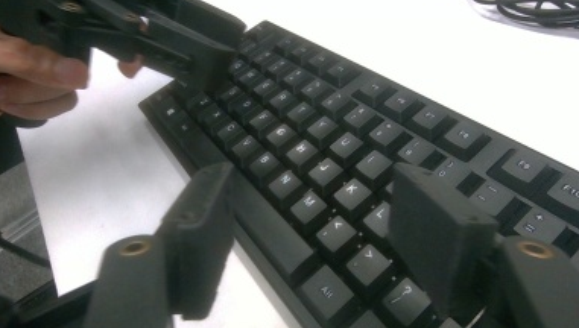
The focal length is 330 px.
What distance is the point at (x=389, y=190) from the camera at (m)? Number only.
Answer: 0.152
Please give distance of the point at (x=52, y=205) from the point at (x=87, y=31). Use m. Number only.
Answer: 0.148
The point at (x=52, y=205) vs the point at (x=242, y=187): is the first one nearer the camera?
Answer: no
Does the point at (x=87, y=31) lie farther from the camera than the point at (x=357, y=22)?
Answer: no
